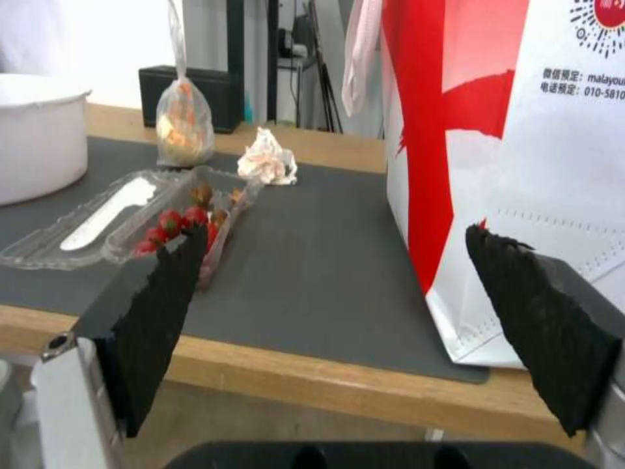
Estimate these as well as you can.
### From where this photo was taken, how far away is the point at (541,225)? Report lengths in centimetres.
Approx. 20.9 cm

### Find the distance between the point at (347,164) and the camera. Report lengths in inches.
Approx. 25.0 in

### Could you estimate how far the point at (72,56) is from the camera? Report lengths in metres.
Approx. 0.890 m

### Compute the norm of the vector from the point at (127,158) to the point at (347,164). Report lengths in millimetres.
Approx. 400 mm

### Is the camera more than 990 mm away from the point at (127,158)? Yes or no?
No

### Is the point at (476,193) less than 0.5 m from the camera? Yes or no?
Yes

